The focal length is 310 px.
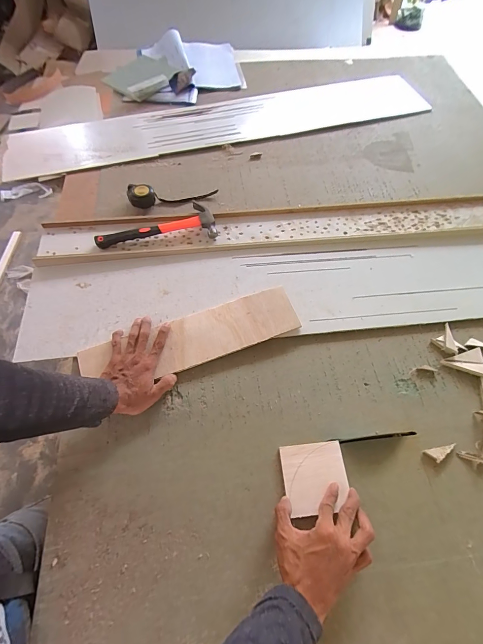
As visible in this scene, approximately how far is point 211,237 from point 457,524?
0.68 m

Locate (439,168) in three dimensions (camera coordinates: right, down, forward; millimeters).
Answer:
(531, -410, 833)

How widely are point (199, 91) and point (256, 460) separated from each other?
1058 mm

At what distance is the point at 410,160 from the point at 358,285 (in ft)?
1.51

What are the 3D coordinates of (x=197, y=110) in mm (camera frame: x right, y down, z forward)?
(-130, -630, 925)

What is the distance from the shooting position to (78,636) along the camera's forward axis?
0.40 metres

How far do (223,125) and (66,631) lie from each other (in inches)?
43.19

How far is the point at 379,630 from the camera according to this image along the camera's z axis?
416 mm

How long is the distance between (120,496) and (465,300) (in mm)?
744

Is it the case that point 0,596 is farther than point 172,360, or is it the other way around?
point 172,360

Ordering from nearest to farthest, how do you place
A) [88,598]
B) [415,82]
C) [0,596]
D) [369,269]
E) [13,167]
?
[0,596], [88,598], [369,269], [13,167], [415,82]

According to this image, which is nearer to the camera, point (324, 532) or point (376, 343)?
point (324, 532)

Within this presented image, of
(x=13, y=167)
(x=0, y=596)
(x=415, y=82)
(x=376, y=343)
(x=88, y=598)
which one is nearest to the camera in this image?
(x=0, y=596)

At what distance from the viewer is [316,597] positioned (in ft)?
1.22

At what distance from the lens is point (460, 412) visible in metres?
0.55

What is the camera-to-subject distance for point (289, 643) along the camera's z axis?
0.33 metres

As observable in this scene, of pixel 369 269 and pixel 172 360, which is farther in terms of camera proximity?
pixel 369 269

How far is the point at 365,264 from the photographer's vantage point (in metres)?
0.68

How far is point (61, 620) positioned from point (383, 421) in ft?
1.79

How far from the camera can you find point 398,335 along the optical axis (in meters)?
0.62

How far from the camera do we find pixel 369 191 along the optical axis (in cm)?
79.6

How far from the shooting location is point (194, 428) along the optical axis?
535mm

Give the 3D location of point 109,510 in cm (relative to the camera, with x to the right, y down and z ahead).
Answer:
(-20.1, 28.6, 47.3)
